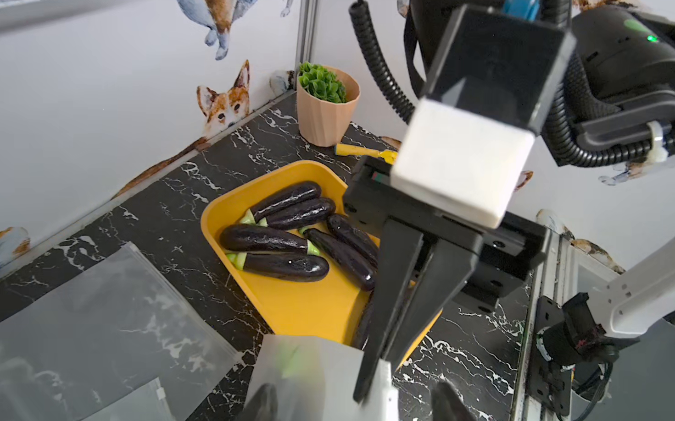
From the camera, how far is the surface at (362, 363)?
12.4 centimeters

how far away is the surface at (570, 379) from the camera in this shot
48.6 centimeters

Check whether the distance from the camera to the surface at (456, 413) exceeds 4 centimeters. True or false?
true

